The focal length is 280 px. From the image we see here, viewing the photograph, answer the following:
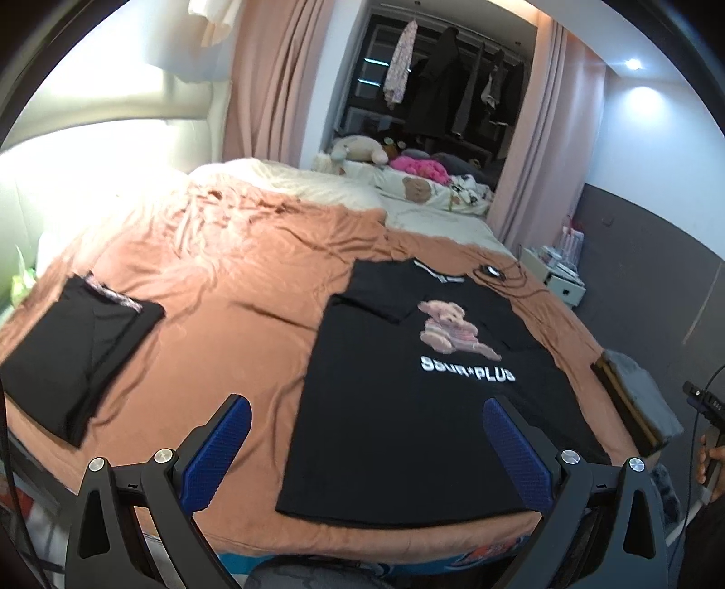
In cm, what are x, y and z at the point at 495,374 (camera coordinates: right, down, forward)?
(25.0, 11.5, 48.1)

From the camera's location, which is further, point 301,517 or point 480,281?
point 480,281

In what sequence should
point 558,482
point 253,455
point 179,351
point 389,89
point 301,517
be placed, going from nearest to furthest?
point 558,482 → point 301,517 → point 253,455 → point 179,351 → point 389,89

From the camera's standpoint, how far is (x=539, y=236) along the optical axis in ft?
5.53

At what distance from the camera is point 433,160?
173.5 cm

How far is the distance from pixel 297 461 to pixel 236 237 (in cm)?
64.5

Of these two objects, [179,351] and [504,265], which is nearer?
[179,351]

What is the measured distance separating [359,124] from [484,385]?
249.2 cm

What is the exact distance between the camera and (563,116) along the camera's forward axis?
3.856 feet

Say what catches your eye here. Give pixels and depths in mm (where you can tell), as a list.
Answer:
- black T-shirt (422, 408): 386 mm
- bed (236, 290): 541 mm
- folded black garment (73, 354)

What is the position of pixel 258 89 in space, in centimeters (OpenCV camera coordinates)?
(-63.2, -134.1, 116.3)

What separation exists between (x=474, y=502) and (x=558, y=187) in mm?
2090

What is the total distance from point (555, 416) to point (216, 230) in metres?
0.94

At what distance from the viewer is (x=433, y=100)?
152.9 centimetres

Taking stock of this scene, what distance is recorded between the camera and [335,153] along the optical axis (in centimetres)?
151.6

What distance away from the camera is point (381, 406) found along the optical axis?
37.6 centimetres

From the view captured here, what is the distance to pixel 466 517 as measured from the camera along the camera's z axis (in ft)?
0.81

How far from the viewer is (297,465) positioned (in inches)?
10.77
